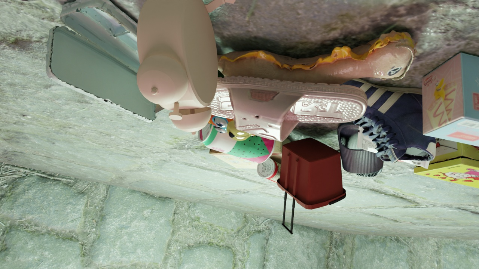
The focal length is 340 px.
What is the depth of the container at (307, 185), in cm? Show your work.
Opposite edges: (292, 141), (291, 233)
True size across the line of sight ≈ 21.8 cm
Size in the image = √((292 - 291)² + (233 - 141)²) = 92 px
Distance = focal length × true size / size in the image = 340 × 21.8 / 92 = 80.6 cm
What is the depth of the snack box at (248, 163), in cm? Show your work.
Opposite edges: (209, 153), (290, 142)
True size across the line of sight ≈ 22.3 cm
Size in the image = √((290 - 209)² + (153 - 142)²) = 82 px
Distance = focal length × true size / size in the image = 340 × 22.3 / 82 = 92.5 cm
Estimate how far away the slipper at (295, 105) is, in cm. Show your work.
Opposite edges: (210, 103), (361, 116)
True size across the line of sight ≈ 21.5 cm
Size in the image = √((361 - 210)² + (116 - 103)²) = 152 px
Distance = focal length × true size / size in the image = 340 × 21.5 / 152 = 48.1 cm
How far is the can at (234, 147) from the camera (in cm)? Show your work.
Opposite edges: (198, 133), (272, 153)
True size across the line of sight ≈ 17.5 cm
Size in the image = √((272 - 198)² + (153 - 133)²) = 77 px
Distance = focal length × true size / size in the image = 340 × 17.5 / 77 = 77.3 cm
